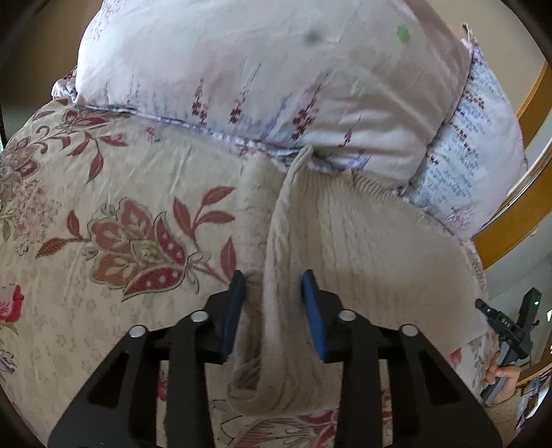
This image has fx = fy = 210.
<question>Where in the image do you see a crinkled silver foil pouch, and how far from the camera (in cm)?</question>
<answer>I don't see the crinkled silver foil pouch anywhere in the frame.</answer>
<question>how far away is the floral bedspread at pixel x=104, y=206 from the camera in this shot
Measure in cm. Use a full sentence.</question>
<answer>Along the camera's viewing axis, the floral bedspread at pixel x=104, y=206 is 12.1 cm out.</answer>
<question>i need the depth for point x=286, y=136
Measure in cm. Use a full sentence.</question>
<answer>The camera is separated from point x=286, y=136 by 20.7 cm.</answer>
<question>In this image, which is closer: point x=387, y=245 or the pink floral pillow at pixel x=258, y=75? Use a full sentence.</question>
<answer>Comparing how far point x=387, y=245 and the pink floral pillow at pixel x=258, y=75 are from the camera, the nearer is the pink floral pillow at pixel x=258, y=75.</answer>
